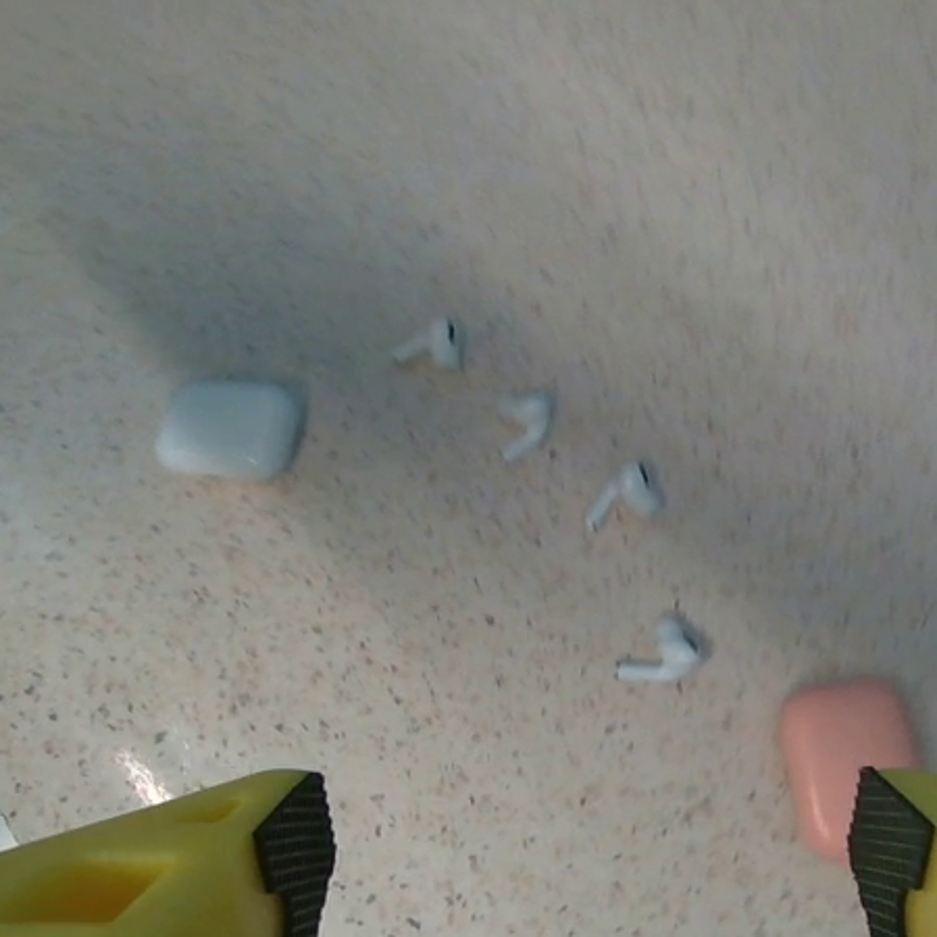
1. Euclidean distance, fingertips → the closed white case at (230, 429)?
299mm.
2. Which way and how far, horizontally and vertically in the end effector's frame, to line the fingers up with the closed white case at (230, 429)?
150mm to the left and 50mm down.
